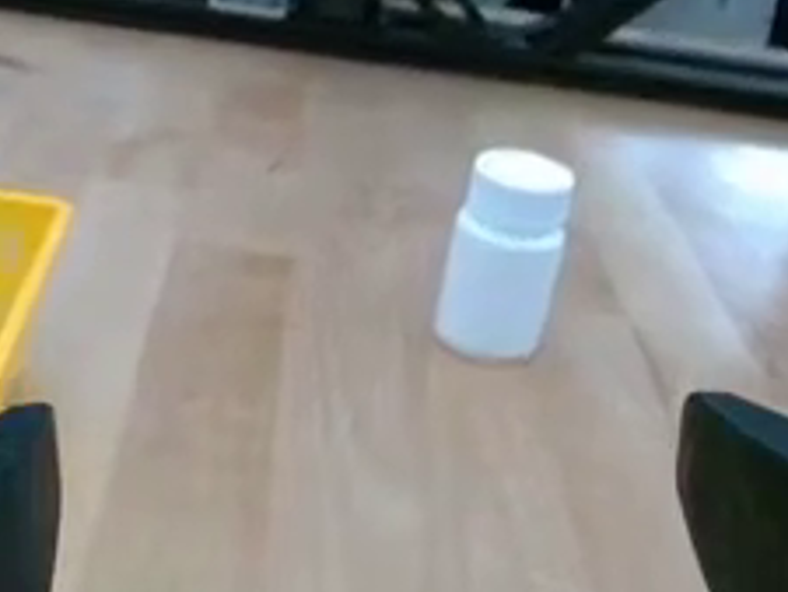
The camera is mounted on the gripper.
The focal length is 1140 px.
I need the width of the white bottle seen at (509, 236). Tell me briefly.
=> The span of the white bottle seen at (509, 236) from edge to edge is 3.9 centimeters.
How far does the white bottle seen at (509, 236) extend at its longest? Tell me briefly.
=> From one end to the other, the white bottle seen at (509, 236) is roughly 7.8 centimeters.
